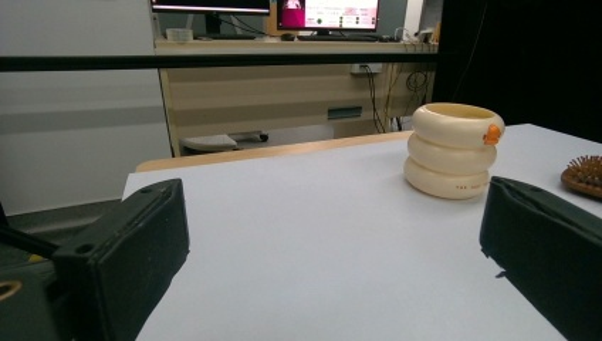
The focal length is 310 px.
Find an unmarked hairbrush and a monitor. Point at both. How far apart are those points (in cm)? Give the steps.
Unmarked hairbrush: at (582, 174), depth ≈ 37.0 cm
Monitor: at (320, 16), depth ≈ 175.0 cm
Offset in the image plane ≈ 91.3 cm
Depth offset = 175.0 - 37.0 = 138.0 cm
Straight-line distance = sqrt(offset in the image plane^2 + depth offset^2) = sqrt(91.3^2 + 138.0^2) = 165.5 cm
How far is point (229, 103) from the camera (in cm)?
146.4
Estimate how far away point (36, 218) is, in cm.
131.9
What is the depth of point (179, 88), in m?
1.35
